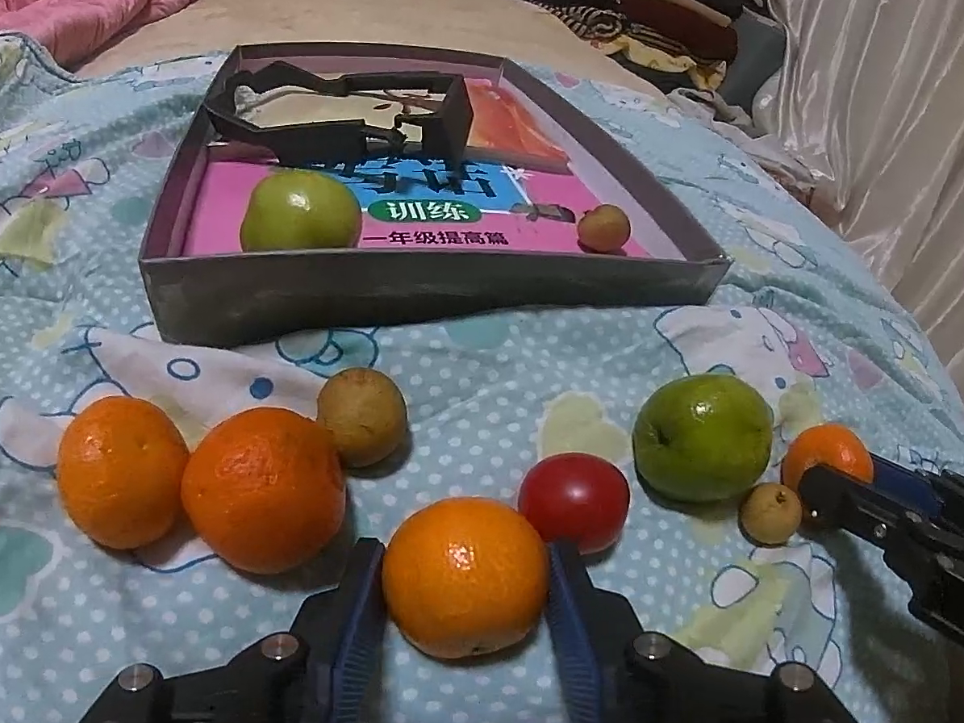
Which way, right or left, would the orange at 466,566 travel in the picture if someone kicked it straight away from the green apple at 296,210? Right
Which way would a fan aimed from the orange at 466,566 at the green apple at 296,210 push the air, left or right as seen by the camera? Left
